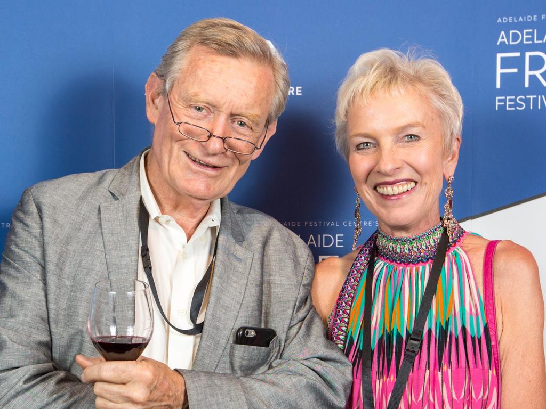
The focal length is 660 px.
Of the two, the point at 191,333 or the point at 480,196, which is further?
the point at 480,196

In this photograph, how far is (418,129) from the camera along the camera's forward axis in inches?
95.7

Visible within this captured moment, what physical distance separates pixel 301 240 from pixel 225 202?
343mm

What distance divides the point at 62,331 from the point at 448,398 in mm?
1334

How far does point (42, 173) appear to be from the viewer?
3117mm

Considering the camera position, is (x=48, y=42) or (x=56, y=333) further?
(x=48, y=42)

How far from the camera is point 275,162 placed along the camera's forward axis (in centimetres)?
323

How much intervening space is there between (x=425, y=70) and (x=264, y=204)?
43.0 inches

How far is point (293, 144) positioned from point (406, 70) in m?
0.85

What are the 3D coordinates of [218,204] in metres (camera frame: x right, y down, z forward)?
(-0.21, 0.00, 2.59)

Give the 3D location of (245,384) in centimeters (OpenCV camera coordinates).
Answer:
(-9, 59, 216)

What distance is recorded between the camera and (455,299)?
239 centimetres

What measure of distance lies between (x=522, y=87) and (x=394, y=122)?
3.16 ft

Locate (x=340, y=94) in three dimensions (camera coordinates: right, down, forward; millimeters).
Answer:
(267, -435, 2615)

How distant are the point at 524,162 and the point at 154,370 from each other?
203 centimetres

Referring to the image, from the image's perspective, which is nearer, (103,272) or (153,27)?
(103,272)

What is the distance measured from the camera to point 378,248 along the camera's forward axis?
263 cm

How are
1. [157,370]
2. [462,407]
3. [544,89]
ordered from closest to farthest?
[157,370] → [462,407] → [544,89]

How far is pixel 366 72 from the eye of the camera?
2537 mm

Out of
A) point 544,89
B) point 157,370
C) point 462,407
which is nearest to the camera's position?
point 157,370

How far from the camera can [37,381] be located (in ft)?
6.56

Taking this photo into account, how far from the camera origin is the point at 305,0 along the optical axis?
3129 millimetres

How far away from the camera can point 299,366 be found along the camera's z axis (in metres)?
2.27
